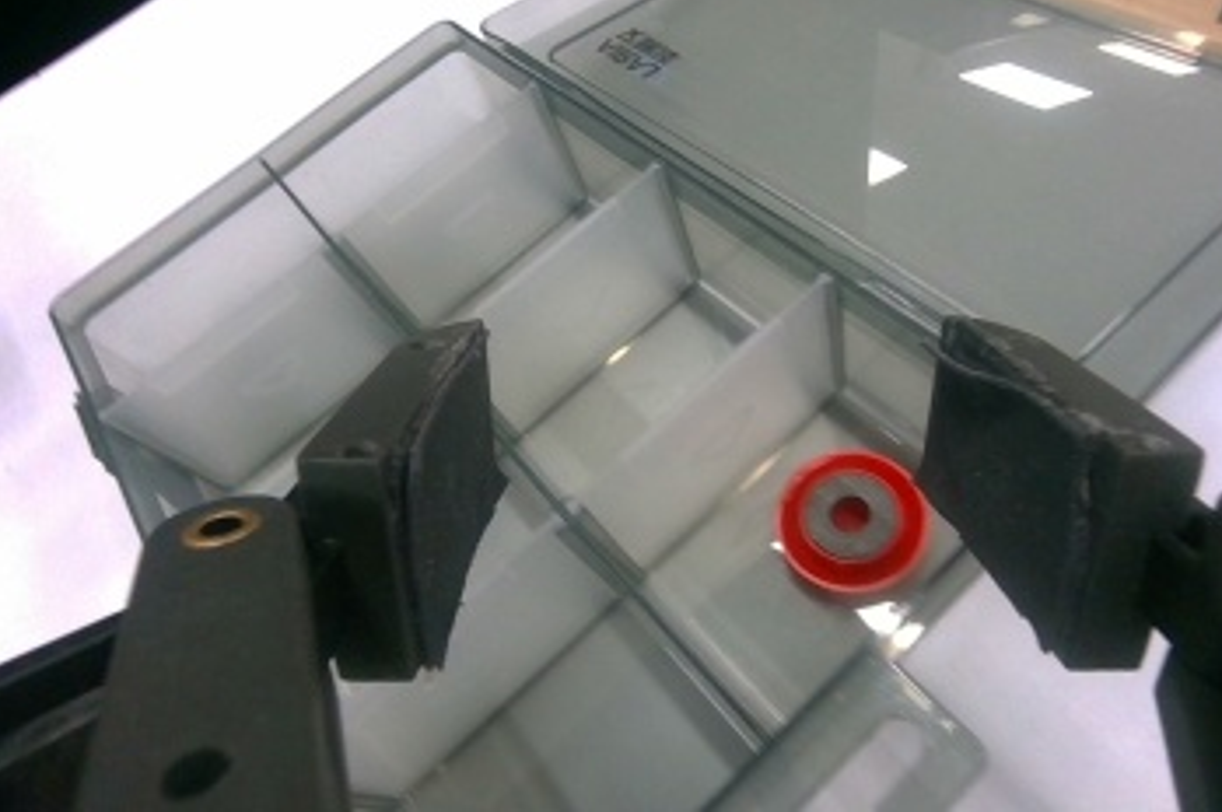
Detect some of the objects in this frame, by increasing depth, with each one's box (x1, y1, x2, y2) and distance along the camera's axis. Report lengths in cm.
1. gray metal washer: [802, 472, 900, 560]; 14.5 cm
2. red ring: [781, 452, 928, 595]; 14.8 cm

